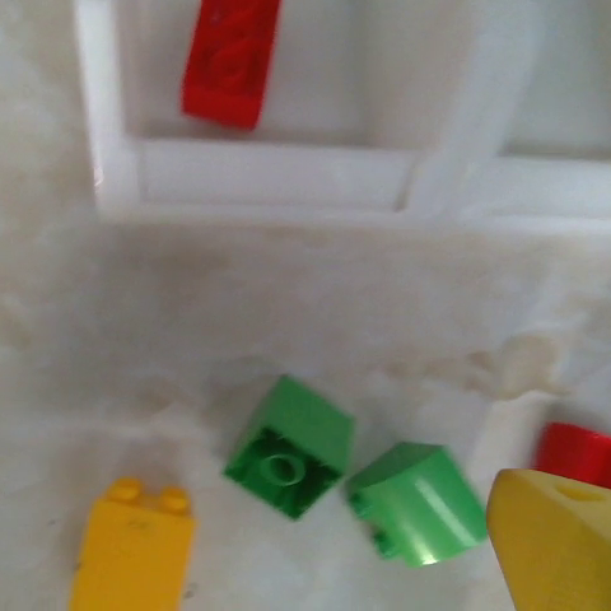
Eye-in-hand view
### If the yellow lego at pixel [133, 563] is handed over to where the green brick at pixel [290, 455] sits, which way does it travel in the image, left or right?
right

### A scan reads the image's pixels row by row starting from the bottom. Which does it reach first, the red lego at pixel [234, 35] or the yellow lego at pixel [133, 563]?
the yellow lego

### From the camera's spot, on which side of the yellow lego at pixel [133, 563] should I tell someone to look for the green brick at pixel [290, 455], left or right?
right

